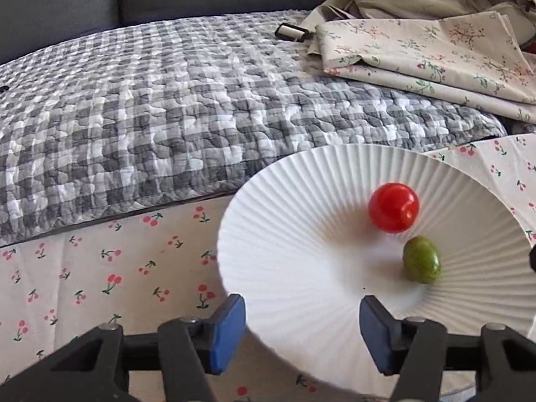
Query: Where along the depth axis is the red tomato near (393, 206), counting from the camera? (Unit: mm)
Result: 255 mm.
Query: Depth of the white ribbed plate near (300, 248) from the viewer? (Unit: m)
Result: Maybe 0.254 m.
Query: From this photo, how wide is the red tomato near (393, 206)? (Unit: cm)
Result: Somewhere near 3.7 cm.
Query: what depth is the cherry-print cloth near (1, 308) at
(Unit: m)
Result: 0.220 m, roughly.
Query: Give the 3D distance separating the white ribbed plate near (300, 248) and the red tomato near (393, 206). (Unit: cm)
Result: My estimate is 7.2 cm.
